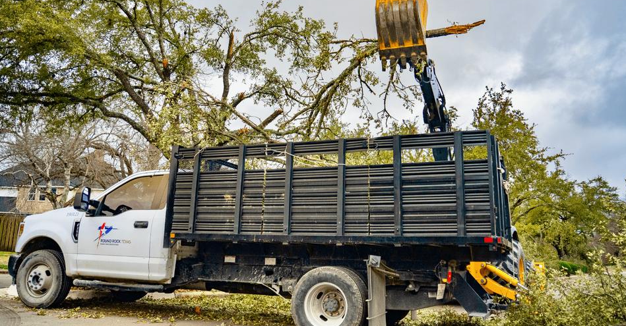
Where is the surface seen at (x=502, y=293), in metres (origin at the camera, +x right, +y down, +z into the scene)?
(2.37, 1.63, 6.25)

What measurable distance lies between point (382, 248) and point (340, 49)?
5.53m

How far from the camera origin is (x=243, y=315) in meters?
8.65

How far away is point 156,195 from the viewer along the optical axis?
819cm

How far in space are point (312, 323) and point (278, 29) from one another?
1259 centimetres

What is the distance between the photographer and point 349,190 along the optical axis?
21.2 feet

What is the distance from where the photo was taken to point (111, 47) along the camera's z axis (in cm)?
1637

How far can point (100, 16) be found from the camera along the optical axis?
1592 centimetres

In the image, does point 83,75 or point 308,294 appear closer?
point 308,294

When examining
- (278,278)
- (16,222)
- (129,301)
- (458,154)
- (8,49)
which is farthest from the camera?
(16,222)

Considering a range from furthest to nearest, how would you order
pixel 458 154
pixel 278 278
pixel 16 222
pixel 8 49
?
pixel 16 222 > pixel 8 49 > pixel 278 278 > pixel 458 154

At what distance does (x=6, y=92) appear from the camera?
604 inches

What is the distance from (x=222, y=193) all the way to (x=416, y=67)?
132 inches

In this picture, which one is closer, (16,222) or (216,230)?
(216,230)

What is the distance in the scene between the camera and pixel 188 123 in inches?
417

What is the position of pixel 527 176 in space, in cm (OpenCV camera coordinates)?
(765, 47, 1786)

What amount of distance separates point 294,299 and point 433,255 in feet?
6.17

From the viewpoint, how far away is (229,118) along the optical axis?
12.1m

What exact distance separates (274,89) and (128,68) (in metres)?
4.90

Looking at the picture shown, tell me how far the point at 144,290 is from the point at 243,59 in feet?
37.5

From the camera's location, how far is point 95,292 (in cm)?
1030

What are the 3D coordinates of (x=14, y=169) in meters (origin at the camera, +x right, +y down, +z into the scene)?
(-15.39, 0.34, 26.10)

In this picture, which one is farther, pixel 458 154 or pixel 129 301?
pixel 129 301
